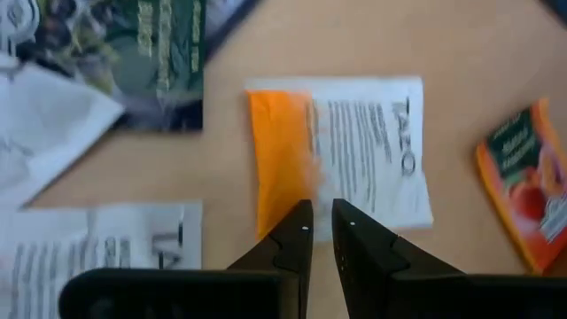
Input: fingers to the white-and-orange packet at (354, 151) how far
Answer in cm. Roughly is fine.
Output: 3 centimetres
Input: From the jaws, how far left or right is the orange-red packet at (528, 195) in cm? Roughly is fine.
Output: Right: 12 centimetres
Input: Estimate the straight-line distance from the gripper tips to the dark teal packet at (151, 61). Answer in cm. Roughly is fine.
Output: 8 centimetres
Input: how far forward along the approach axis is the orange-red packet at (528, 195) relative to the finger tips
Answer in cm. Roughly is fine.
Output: 4 centimetres
